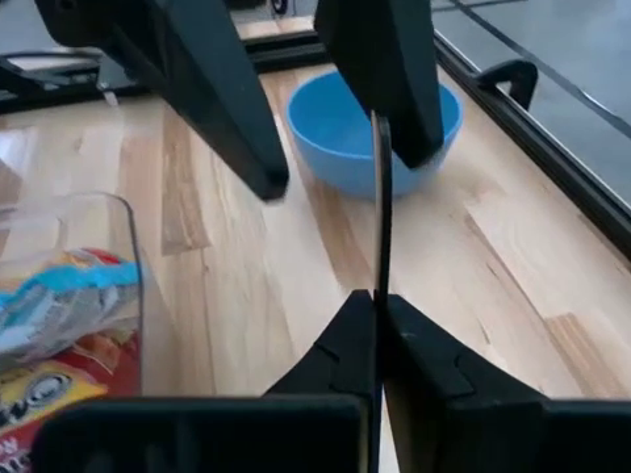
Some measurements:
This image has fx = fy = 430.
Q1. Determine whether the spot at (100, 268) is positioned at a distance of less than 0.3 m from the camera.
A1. yes

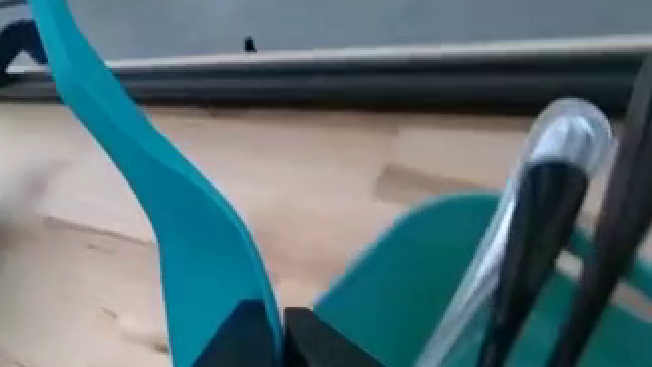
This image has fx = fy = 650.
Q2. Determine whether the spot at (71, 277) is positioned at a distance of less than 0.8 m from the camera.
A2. yes

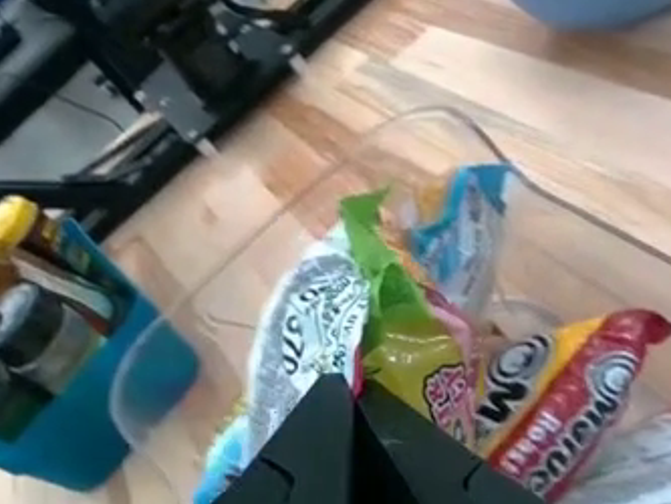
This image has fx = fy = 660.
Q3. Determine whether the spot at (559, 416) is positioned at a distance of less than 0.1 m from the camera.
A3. no

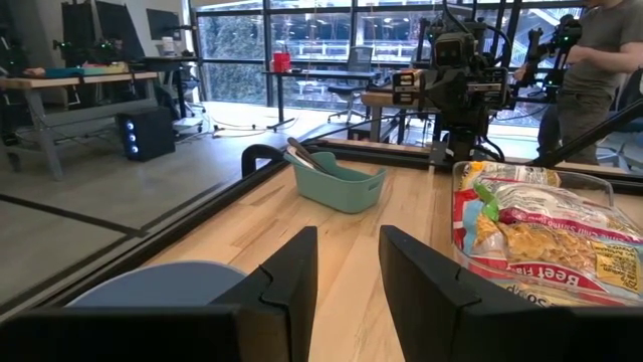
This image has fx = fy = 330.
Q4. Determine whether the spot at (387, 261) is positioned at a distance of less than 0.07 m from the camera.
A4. no

